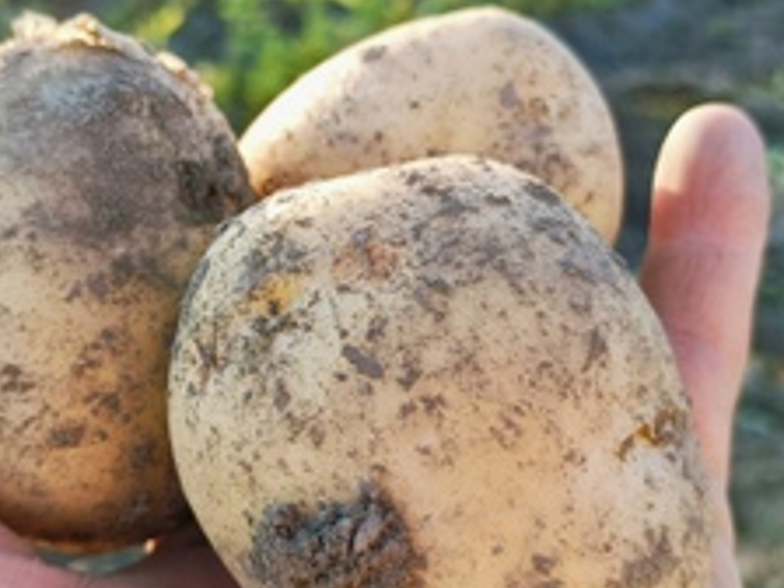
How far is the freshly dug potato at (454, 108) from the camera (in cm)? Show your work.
Opposite edges: (240, 136), (626, 188)
Actual span ≈ 7.1 cm
Apparent span = √((626 - 240)² + (188 - 136)²) = 389 px
Focal length ≈ 1210 px
Depth = focal length · actual span / apparent span = 1210 · 7.1 / 389 = 22.1 cm
